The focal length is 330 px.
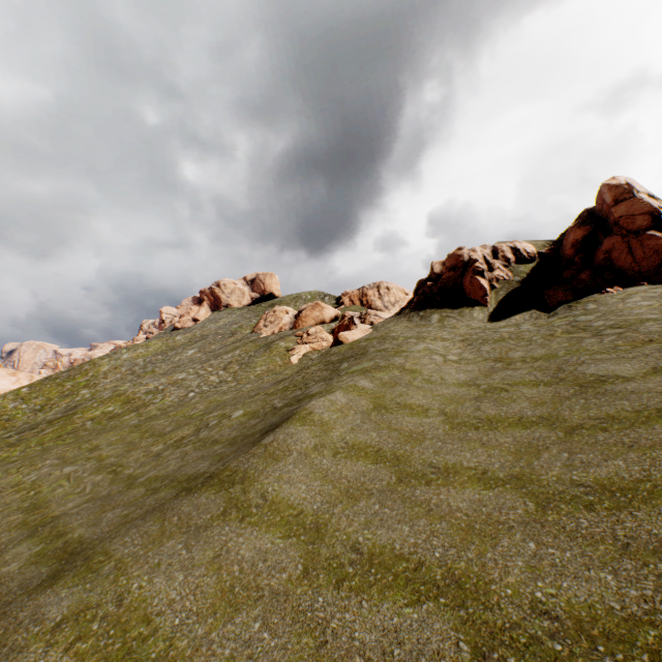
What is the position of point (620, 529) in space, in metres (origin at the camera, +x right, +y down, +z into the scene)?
(4.31, 2.95, 4.94)

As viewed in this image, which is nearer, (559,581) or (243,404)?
(559,581)

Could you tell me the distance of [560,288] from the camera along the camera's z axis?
23.6 m

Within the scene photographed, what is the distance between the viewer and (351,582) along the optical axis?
17.5 feet

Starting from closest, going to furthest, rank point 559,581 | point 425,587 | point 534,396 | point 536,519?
point 559,581 → point 425,587 → point 536,519 → point 534,396

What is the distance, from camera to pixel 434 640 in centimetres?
405

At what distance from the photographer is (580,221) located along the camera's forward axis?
2500 centimetres

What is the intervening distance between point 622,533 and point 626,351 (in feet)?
33.1

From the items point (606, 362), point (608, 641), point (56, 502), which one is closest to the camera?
point (608, 641)

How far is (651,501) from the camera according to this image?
17.2 feet

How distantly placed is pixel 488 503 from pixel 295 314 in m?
65.9

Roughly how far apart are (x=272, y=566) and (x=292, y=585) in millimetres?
681

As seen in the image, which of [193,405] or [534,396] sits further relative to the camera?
[193,405]

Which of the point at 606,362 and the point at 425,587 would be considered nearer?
the point at 425,587

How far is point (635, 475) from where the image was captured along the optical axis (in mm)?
5977

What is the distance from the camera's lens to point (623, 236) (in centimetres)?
2145

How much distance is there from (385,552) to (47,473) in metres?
22.2

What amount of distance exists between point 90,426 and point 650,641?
1623 inches

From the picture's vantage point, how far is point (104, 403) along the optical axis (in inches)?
1583

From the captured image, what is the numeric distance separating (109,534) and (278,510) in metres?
5.47

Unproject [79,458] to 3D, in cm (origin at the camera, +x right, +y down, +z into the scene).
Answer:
(-1550, 786, 2038)

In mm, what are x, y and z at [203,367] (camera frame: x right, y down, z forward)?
(-19237, 5530, 49844)

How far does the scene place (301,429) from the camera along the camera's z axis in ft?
36.2
